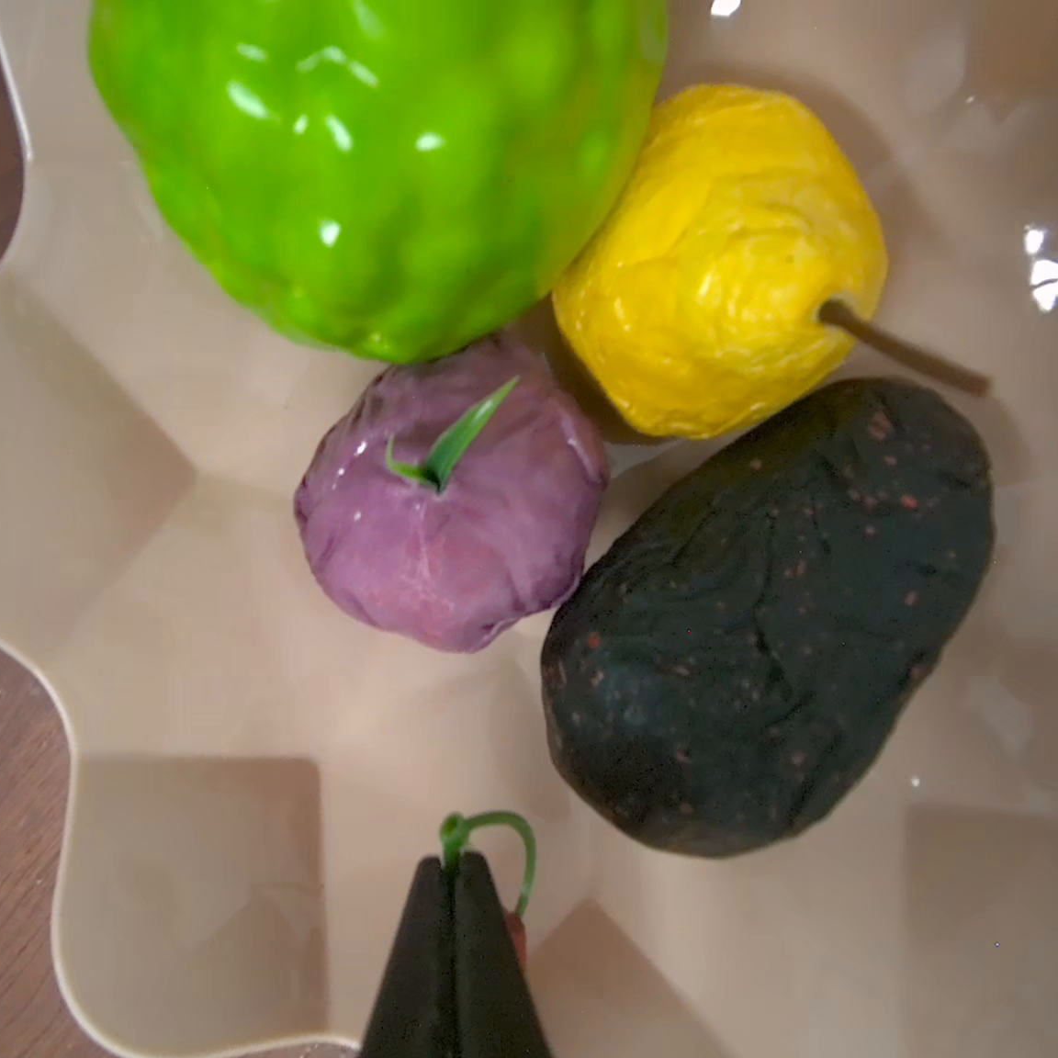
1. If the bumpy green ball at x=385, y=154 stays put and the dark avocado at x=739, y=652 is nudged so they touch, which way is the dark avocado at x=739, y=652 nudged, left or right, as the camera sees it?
left
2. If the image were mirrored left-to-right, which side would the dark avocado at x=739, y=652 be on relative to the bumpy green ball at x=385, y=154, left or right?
left
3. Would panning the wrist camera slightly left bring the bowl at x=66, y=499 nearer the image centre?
yes
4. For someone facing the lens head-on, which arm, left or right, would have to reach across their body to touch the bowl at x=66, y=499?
left
